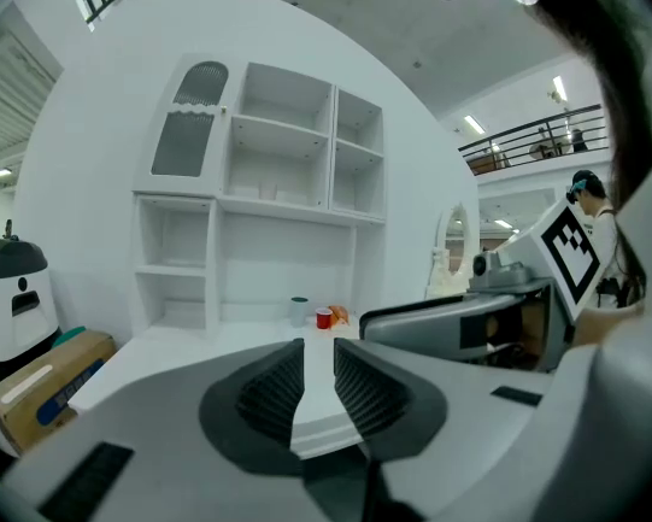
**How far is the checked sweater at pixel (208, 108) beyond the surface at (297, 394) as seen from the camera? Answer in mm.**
no checked sweater visible

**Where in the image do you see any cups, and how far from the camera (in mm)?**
(300, 310), 753 millimetres

